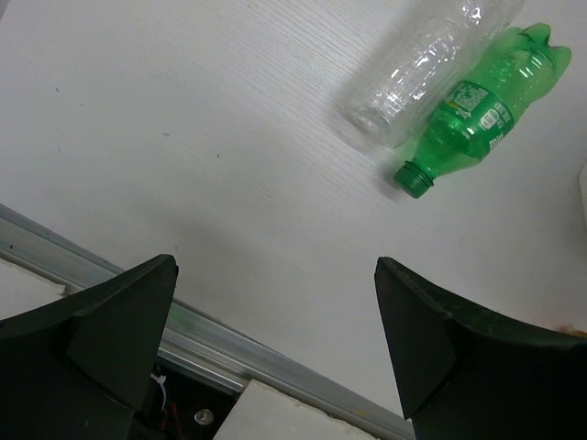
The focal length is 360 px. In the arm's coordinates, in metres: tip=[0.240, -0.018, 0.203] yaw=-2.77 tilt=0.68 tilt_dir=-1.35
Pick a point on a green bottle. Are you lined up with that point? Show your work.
Green bottle: pixel (520, 68)
Going straight down, the gripper lands at: (257, 198)
Gap right in the image ≈ 0.205 m
Gap up in the image ≈ 0.109 m
Image right, in the arm's axes = (cos(yaw), sin(yaw)) = (cos(-2.77), sin(-2.77)) = (-0.932, -0.363)
Image up, in the arm's axes = (-sin(yaw), cos(yaw)) = (0.363, -0.932)
Move = gap right × image right + gap up × image up = 0.205 × (-0.932, -0.363) + 0.109 × (0.363, -0.932) = (-0.151, -0.176) m
Target = tip + move = (0.240, -0.018) + (-0.151, -0.176) = (0.089, -0.194) m
Distance to move = √((-0.151)² + (-0.176)²) = 0.232 m
Lined up (within 0.02 m)? 0.232 ≥ 0.02, so no
